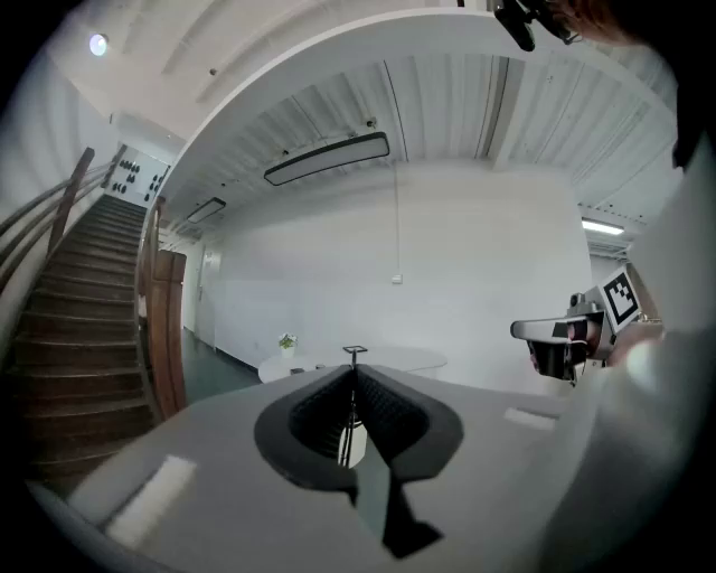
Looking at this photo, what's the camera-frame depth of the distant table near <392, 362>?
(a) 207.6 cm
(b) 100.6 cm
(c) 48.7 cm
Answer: (b) 100.6 cm
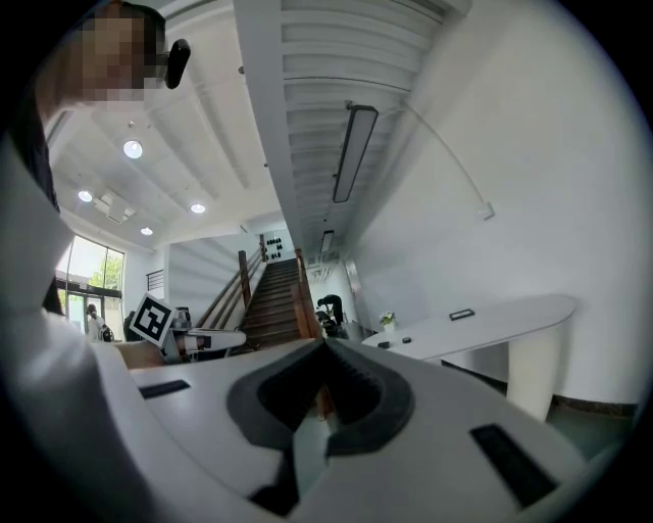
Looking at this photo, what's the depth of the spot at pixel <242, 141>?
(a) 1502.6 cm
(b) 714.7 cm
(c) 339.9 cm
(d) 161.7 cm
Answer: (c) 339.9 cm
